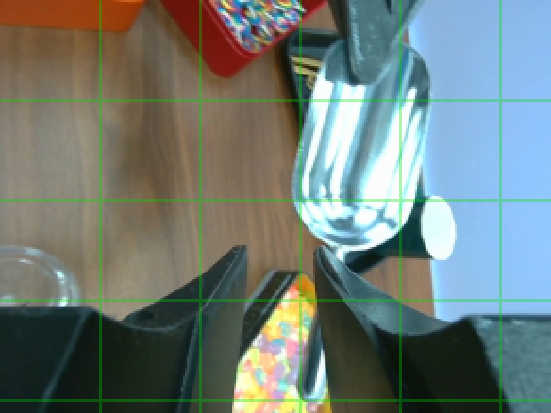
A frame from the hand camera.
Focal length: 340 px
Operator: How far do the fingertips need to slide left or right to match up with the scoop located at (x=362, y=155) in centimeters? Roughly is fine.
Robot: Right by 4 cm
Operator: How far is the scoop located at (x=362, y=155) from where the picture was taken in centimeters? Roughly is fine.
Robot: 17 cm
